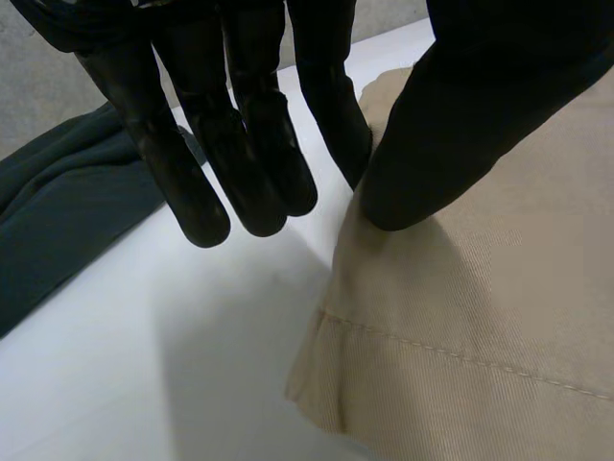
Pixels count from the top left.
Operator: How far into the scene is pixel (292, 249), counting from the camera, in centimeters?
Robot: 22.5 centimeters
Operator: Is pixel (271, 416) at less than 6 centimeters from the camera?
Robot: Nope
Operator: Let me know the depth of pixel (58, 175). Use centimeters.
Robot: 30.7 centimeters
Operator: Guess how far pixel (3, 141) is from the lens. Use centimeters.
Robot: 54.3 centimeters
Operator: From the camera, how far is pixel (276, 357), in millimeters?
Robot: 167 millimeters
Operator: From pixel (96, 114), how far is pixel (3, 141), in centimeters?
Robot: 28.9 centimeters
